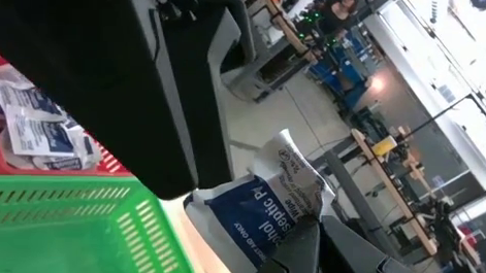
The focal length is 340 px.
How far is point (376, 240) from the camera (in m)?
2.677
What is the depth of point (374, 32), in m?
4.308
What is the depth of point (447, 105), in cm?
387.3
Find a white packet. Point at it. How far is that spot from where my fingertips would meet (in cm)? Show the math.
Where the fingertips would meet: at (326, 232), depth ≈ 10.9 cm
White packet: at (244, 213), depth ≈ 9.8 cm
Forward = object depth - fingertip depth = 9.8 - 10.9 = -1.1 cm
Right of the fingertips ≈ -2.5 cm
Down from the fingertips ≈ -0.7 cm
Straight-line distance = √(forward² + right² + down²) = √((-1.1)² + (-2.5)² + (-0.7)²) = 2.8 cm
